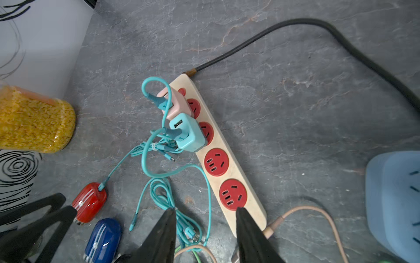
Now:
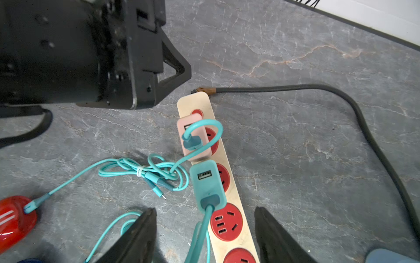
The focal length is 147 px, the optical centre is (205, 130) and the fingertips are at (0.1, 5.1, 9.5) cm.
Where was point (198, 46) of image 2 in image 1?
[178, 42]
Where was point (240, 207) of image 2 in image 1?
[225, 149]
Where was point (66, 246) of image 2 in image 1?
[125, 208]
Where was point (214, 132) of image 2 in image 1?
[196, 100]
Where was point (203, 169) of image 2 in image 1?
[177, 120]
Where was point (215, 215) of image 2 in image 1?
[206, 159]
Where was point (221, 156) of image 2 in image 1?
[203, 115]
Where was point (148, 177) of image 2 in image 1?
[159, 147]
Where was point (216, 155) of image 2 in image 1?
[200, 116]
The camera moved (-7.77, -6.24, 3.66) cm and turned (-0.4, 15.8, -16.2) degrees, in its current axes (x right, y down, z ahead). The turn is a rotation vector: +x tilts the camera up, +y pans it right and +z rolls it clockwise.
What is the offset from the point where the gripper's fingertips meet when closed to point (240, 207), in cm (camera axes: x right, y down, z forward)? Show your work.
Match in image 1: (225, 149)
Lens distortion: small
Corrected for the turn = (225, 149) rotated by (0.4, -15.8, 16.2) degrees = (179, 147)
Shift in x = 179 - 240 = -61 px
Pixels from centre = 179 - 205 = -26 px
Depth = (focal length * move right - pixels from centre * move ahead) / shift = (147 * (-7.77) - (-26) * 3.66) / (-61) = (-1142.19 - (-95.16)) / (-61) = -1047.03 / (-61) = 17.2 cm
Right of the camera ≈ 4.1 cm
Down from the camera ≈ 8.4 cm
Offset = (right, down, depth) - fingertips = (4.1, 8.4, 17.2) - (0.1, 5.1, 9.5) = (4.0, 3.3, 7.7) cm
Between the fingers? no
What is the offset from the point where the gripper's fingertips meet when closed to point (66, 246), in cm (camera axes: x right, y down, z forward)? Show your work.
Match in image 1: (125, 208)
Lens distortion: small
Corrected for the turn = (125, 208) rotated by (0.4, -15.8, 16.2) degrees = (36, 188)
Shift in y = 188 - 246 = -58 px
Pixels from centre = 188 - 130 = 58 px
Depth = (focal length * move down - pixels from centre * move ahead) / shift = (147 * (-6.24) - 58 * 3.66) / (-58) = (-917.28 - 212.28) / (-58) = -1129.56 / (-58) = 19.5 cm
Right of the camera ≈ -18.4 cm
Down from the camera ≈ 14.4 cm
Offset = (right, down, depth) - fingertips = (-18.4, 14.4, 19.5) - (0.1, 5.1, 9.5) = (-18.5, 9.3, 10.0) cm
Between the fingers? no
